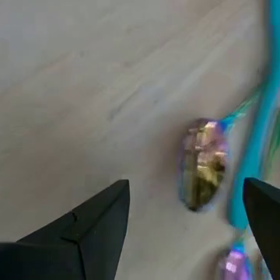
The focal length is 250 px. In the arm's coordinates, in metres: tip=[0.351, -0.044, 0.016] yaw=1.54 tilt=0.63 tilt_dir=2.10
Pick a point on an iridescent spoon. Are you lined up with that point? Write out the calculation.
Iridescent spoon: at (201, 163)
Going straight down, the gripper lands at: (175, 183)
Error right in the picture ≈ 0.009 m
Error up in the picture ≈ 0.009 m
Picture right, in the arm's axes = (cos(yaw), sin(yaw)) = (cos(1.54), sin(1.54)) = (0.031, 1.000)
Picture up, in the arm's axes = (-sin(yaw), cos(yaw)) = (-1.000, 0.031)
Move = error right * picture right + error up * picture up = 0.009 * (0.031, 1.000) + 0.009 * (-1.000, 0.031) = (-0.009, 0.009) m
New position = tip + move = (0.351, -0.044) + (-0.009, 0.009) = (0.342, -0.035) m
Distance to move = sqrt((-0.009)^2 + 0.009^2) = 0.013 m
Lined up (within 0.02 m)? 0.013 < 0.02, so yes
